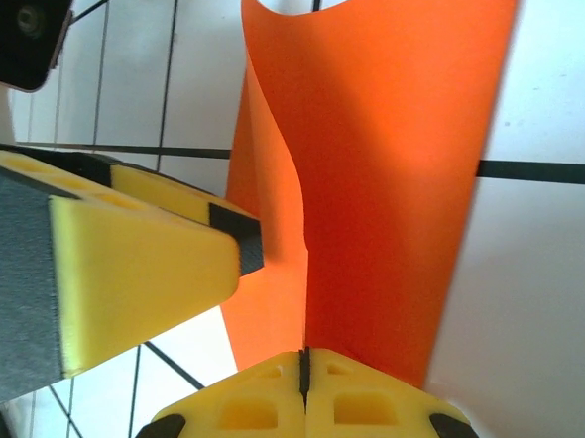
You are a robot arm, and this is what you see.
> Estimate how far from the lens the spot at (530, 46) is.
The distance from the camera to the spot at (530, 46) is 0.08 meters.
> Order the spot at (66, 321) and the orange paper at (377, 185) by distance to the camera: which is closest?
Checking the spot at (66, 321) against the orange paper at (377, 185), the one with less depth is the spot at (66, 321).
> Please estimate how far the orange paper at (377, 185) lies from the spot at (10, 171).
Taking depth into account, the orange paper at (377, 185) and the spot at (10, 171) are 0.09 meters apart.
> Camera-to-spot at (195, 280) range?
The spot at (195, 280) has a depth from the camera of 0.09 meters.
